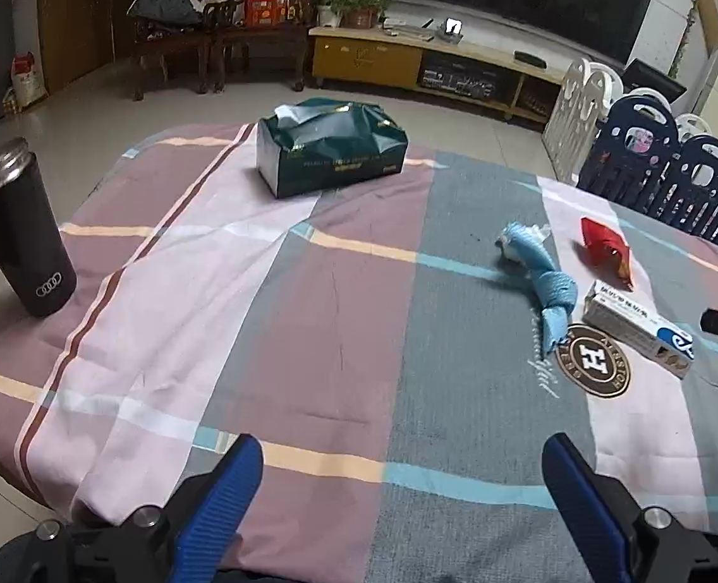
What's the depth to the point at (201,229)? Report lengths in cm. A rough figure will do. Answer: 37 centimetres
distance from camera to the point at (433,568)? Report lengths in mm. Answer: 173 millimetres
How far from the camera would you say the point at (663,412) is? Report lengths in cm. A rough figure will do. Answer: 25 centimetres
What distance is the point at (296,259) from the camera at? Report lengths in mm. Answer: 341 millimetres
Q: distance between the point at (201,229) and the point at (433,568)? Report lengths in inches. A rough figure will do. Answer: 14 inches
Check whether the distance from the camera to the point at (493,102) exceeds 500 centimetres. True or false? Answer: false
